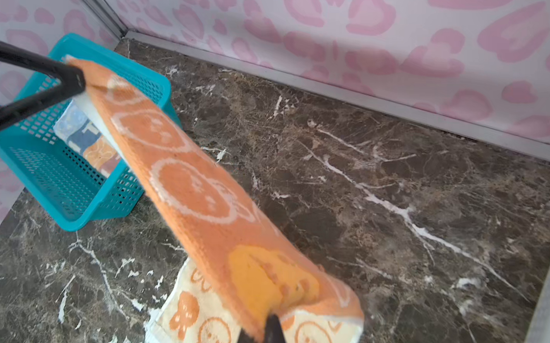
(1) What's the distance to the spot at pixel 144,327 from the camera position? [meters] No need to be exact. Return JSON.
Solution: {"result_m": 0.39}
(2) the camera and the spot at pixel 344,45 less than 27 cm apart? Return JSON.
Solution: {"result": false}
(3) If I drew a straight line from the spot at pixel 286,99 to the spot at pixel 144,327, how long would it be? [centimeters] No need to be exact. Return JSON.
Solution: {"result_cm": 42}
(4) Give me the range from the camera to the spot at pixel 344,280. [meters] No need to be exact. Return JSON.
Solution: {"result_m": 0.35}
